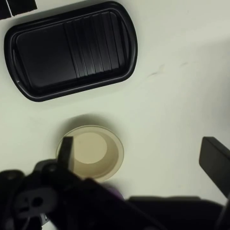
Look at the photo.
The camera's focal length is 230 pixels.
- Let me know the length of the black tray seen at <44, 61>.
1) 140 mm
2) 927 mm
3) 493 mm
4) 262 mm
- 4)
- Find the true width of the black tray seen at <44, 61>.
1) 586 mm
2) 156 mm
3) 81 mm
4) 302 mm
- 2)
